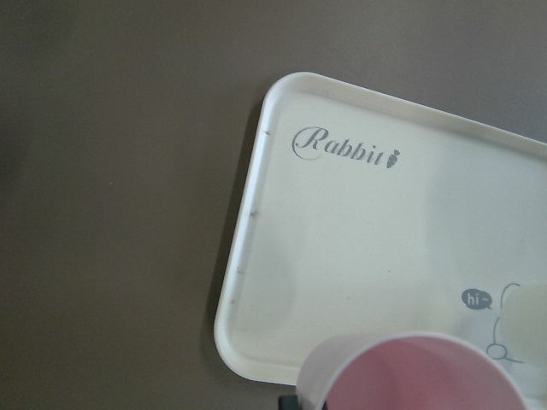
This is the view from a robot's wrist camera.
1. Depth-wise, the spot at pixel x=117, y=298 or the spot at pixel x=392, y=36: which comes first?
The spot at pixel x=117, y=298.
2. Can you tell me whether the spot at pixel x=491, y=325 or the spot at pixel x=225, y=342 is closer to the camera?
The spot at pixel x=225, y=342.
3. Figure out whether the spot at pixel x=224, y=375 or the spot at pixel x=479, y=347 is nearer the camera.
The spot at pixel x=224, y=375.
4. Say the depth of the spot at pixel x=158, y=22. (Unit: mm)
284 mm.
